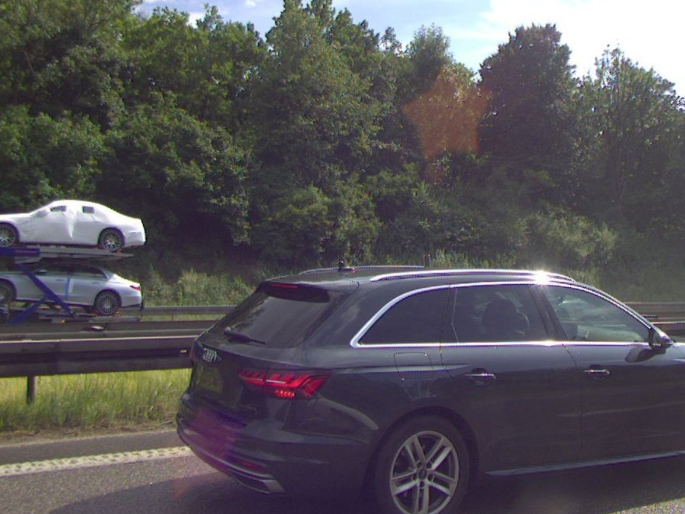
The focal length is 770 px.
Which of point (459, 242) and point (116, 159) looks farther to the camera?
point (459, 242)

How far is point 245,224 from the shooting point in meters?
37.4

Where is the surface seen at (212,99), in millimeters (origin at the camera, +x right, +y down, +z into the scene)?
(-6962, -8078, 41470)

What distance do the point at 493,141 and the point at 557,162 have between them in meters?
4.95

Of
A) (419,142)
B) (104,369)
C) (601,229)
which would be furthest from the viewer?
(419,142)

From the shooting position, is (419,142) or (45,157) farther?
(419,142)

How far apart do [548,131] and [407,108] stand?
371 inches

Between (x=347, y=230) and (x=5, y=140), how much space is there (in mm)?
15390

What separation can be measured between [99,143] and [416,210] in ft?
56.4

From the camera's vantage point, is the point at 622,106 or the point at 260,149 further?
the point at 622,106

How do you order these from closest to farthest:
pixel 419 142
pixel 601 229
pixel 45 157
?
pixel 45 157 < pixel 601 229 < pixel 419 142

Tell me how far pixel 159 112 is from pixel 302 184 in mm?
7606

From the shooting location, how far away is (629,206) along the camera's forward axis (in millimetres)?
54729

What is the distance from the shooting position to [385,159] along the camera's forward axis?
46286 millimetres

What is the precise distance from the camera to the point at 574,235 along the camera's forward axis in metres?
45.5

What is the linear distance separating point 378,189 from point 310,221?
20.4 ft

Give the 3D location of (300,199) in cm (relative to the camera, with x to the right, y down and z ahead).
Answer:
(-204, -276, 3803)

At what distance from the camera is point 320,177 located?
41.4 m

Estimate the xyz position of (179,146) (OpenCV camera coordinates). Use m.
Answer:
(-7.38, -4.78, 35.04)

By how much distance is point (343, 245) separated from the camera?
38292 mm

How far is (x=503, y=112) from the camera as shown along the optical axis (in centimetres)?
5009

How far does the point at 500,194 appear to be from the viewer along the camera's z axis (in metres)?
49.2

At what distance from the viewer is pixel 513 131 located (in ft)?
165
